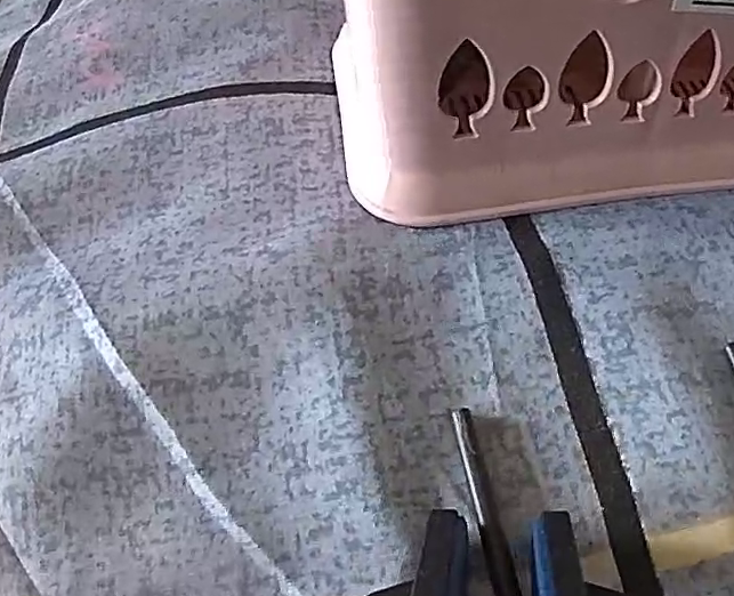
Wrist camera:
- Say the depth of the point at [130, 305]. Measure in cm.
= 16.3
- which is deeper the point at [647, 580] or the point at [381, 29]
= point at [381, 29]
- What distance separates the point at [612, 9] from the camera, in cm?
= 13.3
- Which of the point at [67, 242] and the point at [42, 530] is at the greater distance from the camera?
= point at [67, 242]
